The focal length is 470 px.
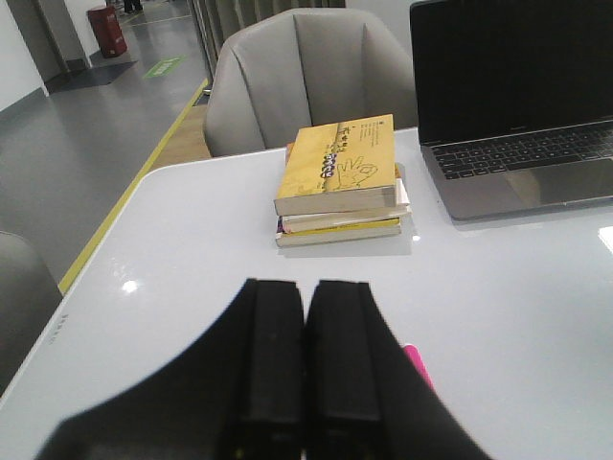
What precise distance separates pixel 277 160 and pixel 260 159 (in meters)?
0.035

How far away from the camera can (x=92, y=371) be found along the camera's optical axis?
1.535ft

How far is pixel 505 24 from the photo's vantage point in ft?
2.181

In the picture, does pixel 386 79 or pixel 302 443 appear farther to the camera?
pixel 386 79

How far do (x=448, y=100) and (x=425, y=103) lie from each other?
0.112 feet

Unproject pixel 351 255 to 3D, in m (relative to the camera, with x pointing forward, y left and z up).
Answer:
(0.552, -0.053, -0.055)

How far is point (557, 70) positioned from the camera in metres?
0.685

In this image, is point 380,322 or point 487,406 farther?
point 487,406

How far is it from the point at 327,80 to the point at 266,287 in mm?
1019

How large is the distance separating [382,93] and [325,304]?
97.8cm

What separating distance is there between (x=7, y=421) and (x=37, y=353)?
82 mm

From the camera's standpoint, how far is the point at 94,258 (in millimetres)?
641

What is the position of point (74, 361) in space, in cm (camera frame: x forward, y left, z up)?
(48.3, 23.8, -15.6)

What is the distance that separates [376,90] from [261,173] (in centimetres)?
40.0

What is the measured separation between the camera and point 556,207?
55.3 cm

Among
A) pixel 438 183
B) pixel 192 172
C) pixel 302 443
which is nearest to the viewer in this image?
pixel 302 443

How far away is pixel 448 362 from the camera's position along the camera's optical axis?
1.327 feet

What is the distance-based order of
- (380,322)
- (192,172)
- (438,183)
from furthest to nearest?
(192,172) > (438,183) > (380,322)

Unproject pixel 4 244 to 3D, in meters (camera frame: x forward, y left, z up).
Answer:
(0.684, 0.437, -0.052)

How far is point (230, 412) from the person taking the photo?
0.201 ft

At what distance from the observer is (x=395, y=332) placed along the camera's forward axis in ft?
1.452

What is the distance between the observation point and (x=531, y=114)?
28.03 inches

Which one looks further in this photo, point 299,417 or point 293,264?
point 293,264
